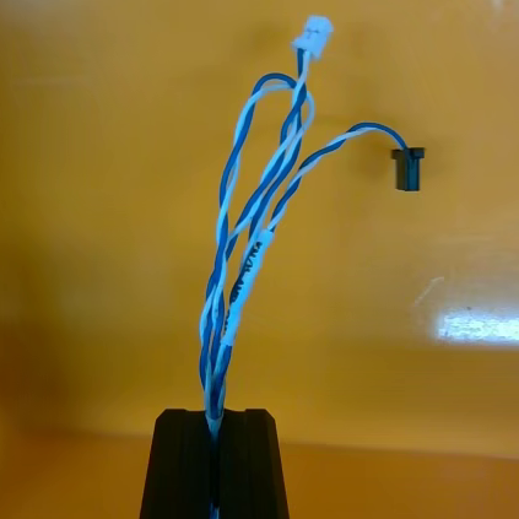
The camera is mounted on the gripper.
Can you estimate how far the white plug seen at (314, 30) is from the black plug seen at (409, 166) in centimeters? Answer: 4.2
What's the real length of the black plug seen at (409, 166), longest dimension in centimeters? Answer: 1.1
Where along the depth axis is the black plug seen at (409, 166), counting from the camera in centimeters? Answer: 12.3
